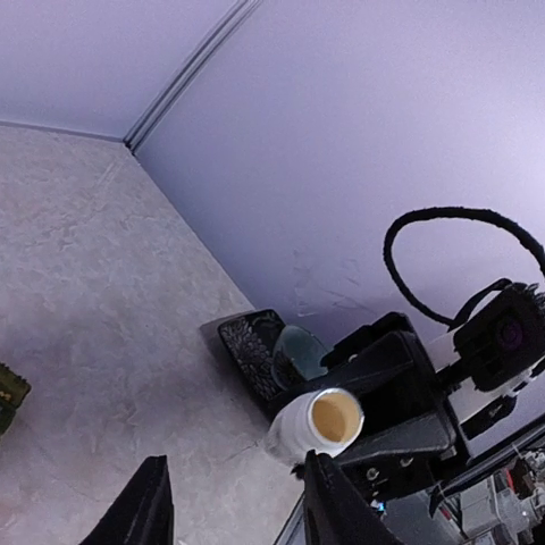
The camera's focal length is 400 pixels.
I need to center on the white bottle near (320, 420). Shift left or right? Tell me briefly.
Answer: Right, as far as I can tell.
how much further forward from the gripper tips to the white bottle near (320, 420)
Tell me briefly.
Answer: 3.4 centimeters from the fingertips.
